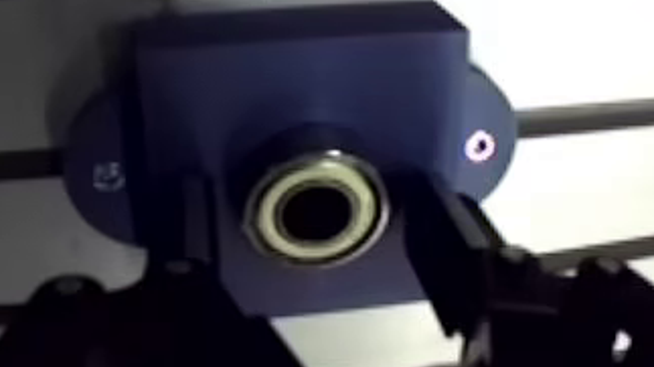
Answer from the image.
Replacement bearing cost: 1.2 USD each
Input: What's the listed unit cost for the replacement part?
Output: 1.2 USD each
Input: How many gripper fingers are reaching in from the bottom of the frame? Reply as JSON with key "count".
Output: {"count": 2}
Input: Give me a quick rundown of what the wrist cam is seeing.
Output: A blue block with rounded ears on both sides sits on a pale surface with dark grooves running across it. A round metal ring with a cream-coloured band and a dark centre is at the front of the block. Dark gripper fingers come in from the bottom on either side, and the image is a bit blurry.
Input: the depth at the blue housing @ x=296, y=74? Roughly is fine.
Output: I'd estimate 0.17 metres.
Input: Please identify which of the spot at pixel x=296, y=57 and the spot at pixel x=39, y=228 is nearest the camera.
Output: The closer one is the spot at pixel x=296, y=57.
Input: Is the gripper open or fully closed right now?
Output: It's open, with the fingers spread apart.
